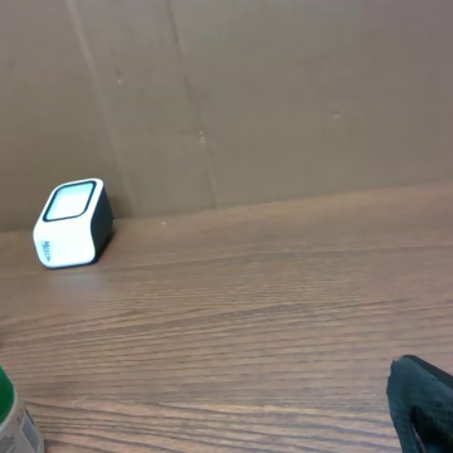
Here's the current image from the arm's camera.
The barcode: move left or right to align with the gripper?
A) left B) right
B
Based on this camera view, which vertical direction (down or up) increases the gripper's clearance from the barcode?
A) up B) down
A
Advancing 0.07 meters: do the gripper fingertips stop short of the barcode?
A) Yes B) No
A
